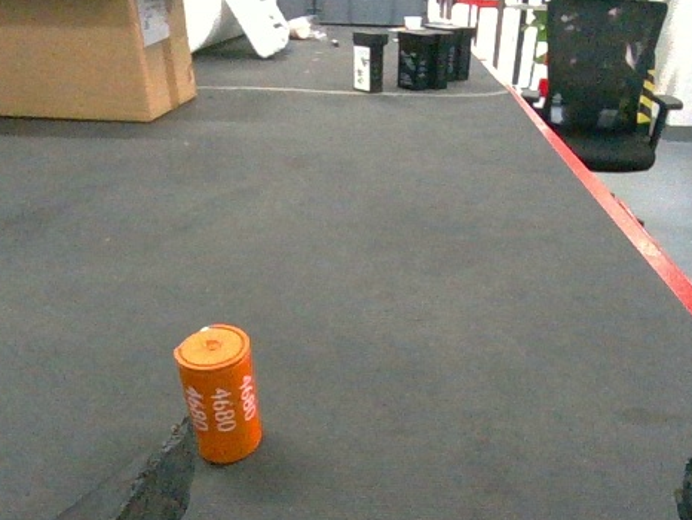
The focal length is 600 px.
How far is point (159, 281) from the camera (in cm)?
60.2
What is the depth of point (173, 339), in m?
0.511
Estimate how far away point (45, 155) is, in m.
0.963
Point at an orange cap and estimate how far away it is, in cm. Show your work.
Position in the image: (220, 394)
Edges: (206, 327), (240, 460)
Span in pixels = √((240 - 206)² + (460 - 327)²) = 137 px
True span ≈ 8.9 cm
Depth = focal length × true span / span in pixels = 600 × 8.9 / 137 = 39.0 cm
